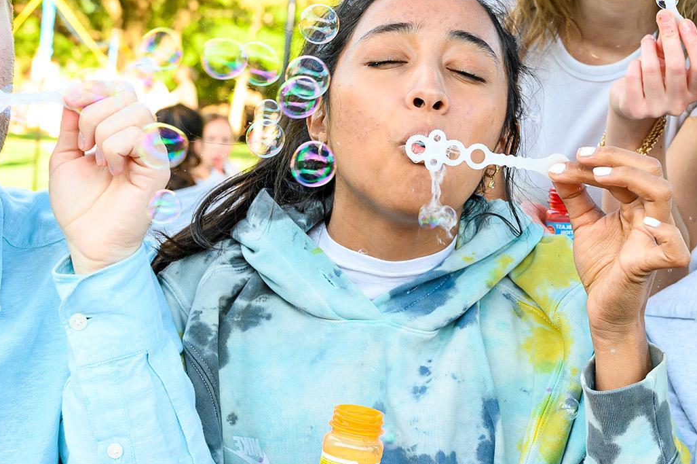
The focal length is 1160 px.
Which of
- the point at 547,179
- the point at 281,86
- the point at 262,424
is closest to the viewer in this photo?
the point at 262,424

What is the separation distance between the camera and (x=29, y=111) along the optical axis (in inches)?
74.7

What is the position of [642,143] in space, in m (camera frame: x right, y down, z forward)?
(0.62, -0.18, 2.40)

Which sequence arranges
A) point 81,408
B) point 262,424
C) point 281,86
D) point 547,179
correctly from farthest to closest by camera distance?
point 547,179
point 281,86
point 262,424
point 81,408

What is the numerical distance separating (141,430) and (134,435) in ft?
0.04

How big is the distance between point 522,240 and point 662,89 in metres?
0.46

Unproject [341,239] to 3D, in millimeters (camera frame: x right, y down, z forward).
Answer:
(-13, 14, 2109)

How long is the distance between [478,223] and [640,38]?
1.23 m

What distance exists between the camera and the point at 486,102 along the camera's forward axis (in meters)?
1.97

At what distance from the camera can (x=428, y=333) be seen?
1.90 metres

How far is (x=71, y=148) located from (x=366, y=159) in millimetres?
498

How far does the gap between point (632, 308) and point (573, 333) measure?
272 millimetres

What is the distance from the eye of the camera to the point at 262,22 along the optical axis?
18.9 meters

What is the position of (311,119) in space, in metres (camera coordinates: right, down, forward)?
(-0.07, -0.21, 2.22)

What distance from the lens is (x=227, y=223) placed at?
84.0 inches

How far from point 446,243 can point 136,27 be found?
739 inches

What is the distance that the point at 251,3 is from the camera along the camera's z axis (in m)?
18.5

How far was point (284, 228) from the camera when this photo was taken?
201cm

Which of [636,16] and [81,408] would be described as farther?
[636,16]

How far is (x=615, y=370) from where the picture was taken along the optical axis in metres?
1.64

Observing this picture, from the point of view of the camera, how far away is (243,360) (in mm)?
1925

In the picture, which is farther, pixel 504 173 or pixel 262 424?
pixel 504 173

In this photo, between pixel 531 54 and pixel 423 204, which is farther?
pixel 531 54
